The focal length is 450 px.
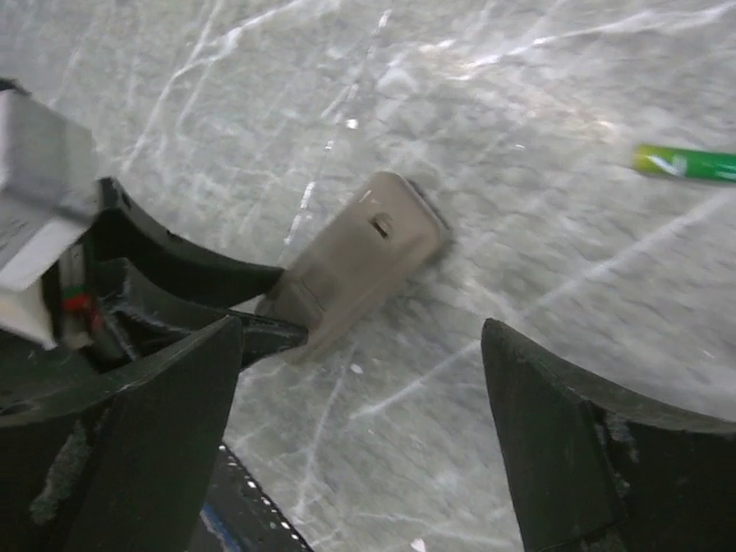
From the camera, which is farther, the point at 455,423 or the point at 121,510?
the point at 455,423

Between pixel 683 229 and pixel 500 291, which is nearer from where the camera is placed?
pixel 683 229

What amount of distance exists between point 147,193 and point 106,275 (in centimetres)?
23.8

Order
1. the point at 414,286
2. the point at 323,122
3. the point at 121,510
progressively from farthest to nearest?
the point at 323,122 → the point at 414,286 → the point at 121,510

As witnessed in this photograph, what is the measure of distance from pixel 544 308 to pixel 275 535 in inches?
10.03

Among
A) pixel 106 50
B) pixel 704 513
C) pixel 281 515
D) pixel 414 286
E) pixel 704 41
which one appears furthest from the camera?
pixel 106 50

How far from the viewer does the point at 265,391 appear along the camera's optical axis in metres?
0.32

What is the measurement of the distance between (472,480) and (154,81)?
1.202ft

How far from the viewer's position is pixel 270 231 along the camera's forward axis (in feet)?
0.98

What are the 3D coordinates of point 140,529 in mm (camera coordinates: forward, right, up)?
(89, -47, -51)

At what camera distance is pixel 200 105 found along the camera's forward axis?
32.8 centimetres

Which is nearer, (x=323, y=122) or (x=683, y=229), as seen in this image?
(x=683, y=229)

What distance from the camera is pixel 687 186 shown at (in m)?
0.17

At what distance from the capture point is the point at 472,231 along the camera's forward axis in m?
0.22

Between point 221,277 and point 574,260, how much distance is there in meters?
0.17

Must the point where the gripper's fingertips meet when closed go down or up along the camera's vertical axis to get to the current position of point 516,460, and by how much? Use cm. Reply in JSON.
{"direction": "down", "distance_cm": 2.8}

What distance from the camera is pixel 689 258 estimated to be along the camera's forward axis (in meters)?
0.18

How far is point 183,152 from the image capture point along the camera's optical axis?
0.34m

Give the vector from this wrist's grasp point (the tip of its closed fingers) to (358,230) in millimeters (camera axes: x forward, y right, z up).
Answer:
(85, -4, 41)

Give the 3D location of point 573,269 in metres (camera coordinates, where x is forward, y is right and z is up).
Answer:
(0.200, 0.087, 0.002)

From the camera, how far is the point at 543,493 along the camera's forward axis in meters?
0.09

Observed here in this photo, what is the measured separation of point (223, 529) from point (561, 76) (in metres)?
0.38

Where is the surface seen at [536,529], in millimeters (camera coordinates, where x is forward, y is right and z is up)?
(98, 35, -56)

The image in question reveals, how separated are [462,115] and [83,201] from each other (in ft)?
0.55

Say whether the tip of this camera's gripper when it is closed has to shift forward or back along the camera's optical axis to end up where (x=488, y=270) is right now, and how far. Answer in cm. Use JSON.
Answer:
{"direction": "forward", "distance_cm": 7.3}

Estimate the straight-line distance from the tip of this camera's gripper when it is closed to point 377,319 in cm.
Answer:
11.0

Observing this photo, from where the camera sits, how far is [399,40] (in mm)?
237
